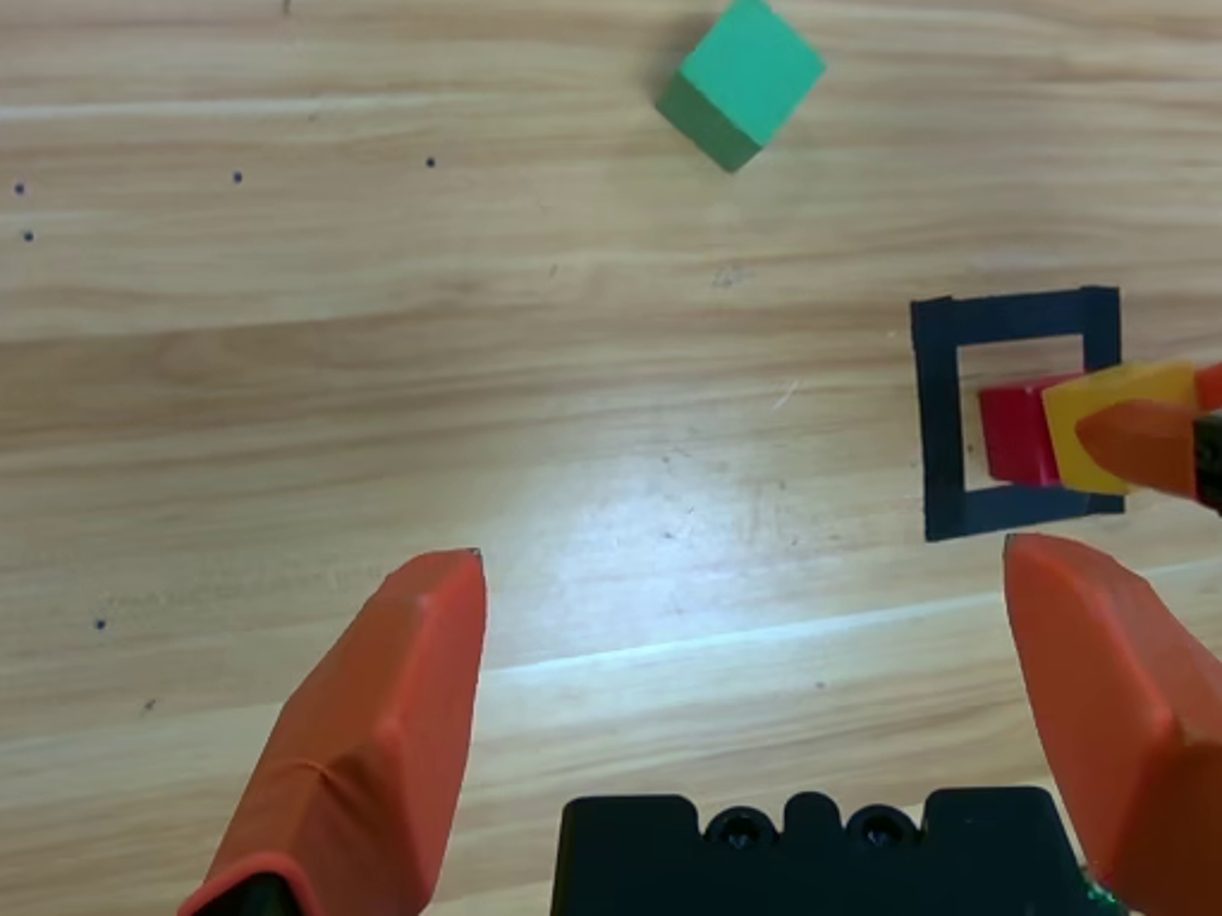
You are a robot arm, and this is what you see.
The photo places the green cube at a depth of 33 cm.
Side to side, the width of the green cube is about 5 cm.
